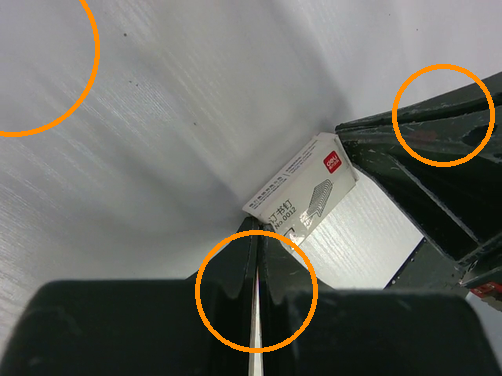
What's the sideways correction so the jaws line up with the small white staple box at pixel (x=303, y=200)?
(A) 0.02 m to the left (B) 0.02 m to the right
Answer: (B) 0.02 m to the right
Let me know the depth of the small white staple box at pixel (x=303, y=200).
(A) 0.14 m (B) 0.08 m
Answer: (A) 0.14 m
